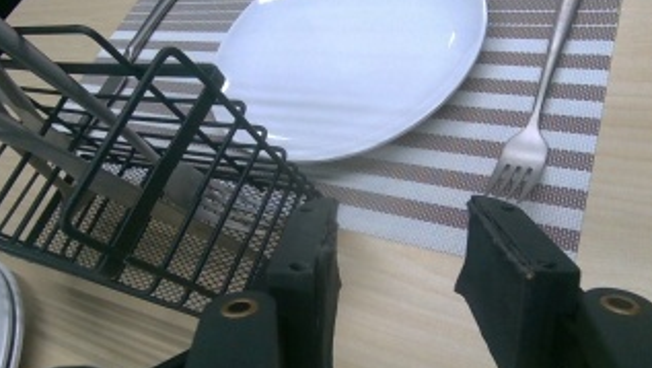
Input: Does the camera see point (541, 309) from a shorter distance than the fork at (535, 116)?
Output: Yep.
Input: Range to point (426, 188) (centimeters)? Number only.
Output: 25.0
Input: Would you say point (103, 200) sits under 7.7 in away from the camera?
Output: Nope.
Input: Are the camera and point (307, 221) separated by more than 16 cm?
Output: Nope.
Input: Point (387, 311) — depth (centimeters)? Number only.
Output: 22.5
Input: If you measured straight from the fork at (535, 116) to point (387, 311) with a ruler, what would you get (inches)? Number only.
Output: 5.3
